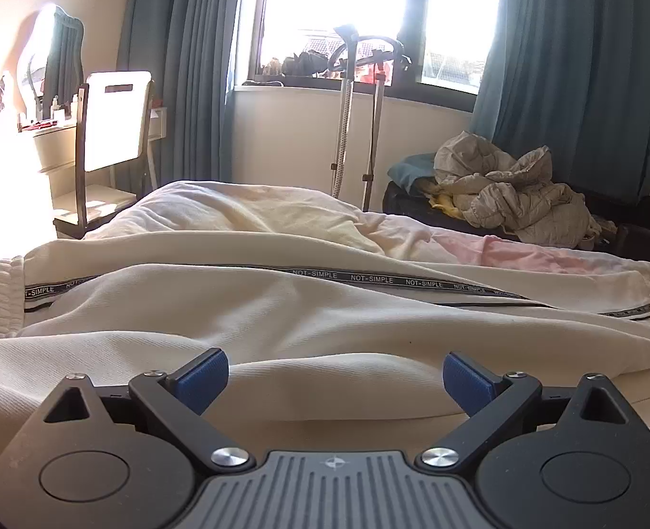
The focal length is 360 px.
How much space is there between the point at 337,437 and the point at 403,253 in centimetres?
30.6

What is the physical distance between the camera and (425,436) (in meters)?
0.203

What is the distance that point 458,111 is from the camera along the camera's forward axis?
155.2 centimetres

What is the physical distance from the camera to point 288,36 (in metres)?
1.654

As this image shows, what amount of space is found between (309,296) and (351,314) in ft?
0.122

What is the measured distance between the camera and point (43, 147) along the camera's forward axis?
2.742ft

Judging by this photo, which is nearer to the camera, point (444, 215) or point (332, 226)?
point (332, 226)

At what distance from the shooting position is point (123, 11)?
1337 millimetres

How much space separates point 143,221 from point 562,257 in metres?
0.700

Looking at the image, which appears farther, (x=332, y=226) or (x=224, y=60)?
(x=224, y=60)

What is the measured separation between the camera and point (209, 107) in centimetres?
156.6

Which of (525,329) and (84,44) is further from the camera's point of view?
(84,44)

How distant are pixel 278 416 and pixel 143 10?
2.055 m

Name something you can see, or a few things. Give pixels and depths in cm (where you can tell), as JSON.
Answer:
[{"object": "bed", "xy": [554, 254], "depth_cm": 56.8}, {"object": "grey jacket", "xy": [516, 192], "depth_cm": 114.7}, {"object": "cream track pants", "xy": [291, 312], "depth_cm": 27.1}, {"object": "window", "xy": [339, 11]}]

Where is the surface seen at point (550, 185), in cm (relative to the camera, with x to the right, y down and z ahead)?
(86.2, -30.7, 115.0)

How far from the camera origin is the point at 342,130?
4.203 feet

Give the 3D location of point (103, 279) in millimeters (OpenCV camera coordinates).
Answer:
(-169, 11, 235)

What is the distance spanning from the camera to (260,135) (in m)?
1.690
